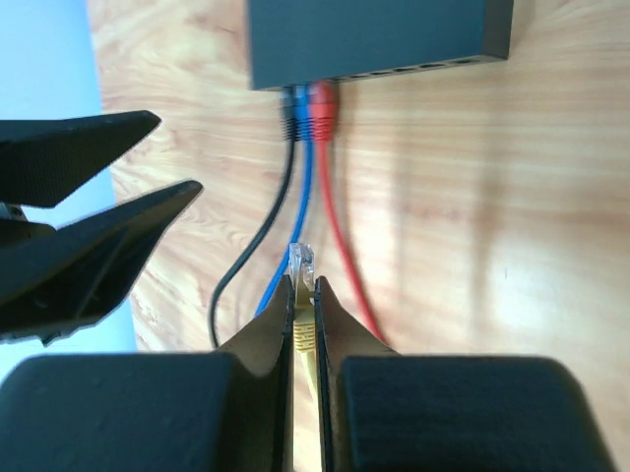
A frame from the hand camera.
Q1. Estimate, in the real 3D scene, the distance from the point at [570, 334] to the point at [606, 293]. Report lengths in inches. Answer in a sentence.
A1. Measured point to point, the point at [570, 334] and the point at [606, 293] are 0.9 inches apart.

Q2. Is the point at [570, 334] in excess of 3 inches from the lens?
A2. yes

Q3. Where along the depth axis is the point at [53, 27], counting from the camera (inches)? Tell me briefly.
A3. The depth at the point at [53, 27] is 23.1 inches.

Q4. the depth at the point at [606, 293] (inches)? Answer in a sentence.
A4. The point at [606, 293] appears at a camera distance of 5.8 inches.

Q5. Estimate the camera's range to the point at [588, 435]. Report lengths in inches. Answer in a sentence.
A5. The point at [588, 435] has a depth from the camera of 1.2 inches.

